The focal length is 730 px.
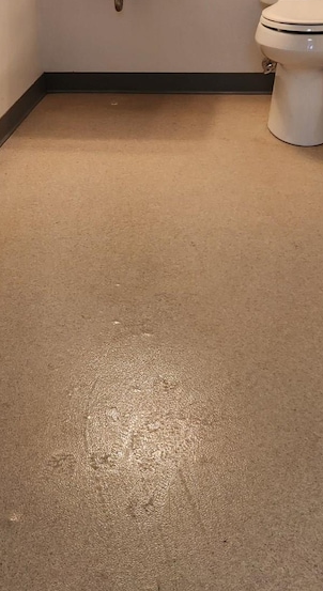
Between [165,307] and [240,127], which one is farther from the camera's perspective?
[240,127]

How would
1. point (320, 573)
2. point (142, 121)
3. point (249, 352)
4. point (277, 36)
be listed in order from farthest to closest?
point (142, 121) → point (277, 36) → point (249, 352) → point (320, 573)

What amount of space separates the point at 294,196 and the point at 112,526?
1385 millimetres

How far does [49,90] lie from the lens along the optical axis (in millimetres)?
3447

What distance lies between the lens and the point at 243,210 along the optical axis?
233 cm

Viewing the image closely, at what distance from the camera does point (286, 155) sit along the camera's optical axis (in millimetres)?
2695

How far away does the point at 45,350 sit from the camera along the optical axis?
70.1 inches

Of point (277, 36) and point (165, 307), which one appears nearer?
point (165, 307)

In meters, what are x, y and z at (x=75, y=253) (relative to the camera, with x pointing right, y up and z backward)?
(-0.25, 0.13, -2.15)

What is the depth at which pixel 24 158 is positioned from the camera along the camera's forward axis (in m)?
2.76

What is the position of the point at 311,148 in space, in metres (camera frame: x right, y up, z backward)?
(0.58, 0.57, -2.75)

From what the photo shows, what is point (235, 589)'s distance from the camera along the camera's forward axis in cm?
124

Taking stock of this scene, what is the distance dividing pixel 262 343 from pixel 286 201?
77 centimetres

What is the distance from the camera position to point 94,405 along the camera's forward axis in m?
1.61

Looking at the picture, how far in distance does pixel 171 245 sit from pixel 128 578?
3.56 ft

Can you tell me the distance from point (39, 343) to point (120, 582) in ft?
2.23

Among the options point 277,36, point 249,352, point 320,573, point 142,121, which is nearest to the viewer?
point 320,573

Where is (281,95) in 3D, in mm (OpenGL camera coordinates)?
(468, 777, -2735)

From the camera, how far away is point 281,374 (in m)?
1.67

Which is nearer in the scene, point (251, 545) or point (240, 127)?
point (251, 545)

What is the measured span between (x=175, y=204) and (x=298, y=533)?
1.29 meters

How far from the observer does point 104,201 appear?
243 centimetres

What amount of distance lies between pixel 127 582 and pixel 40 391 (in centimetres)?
51
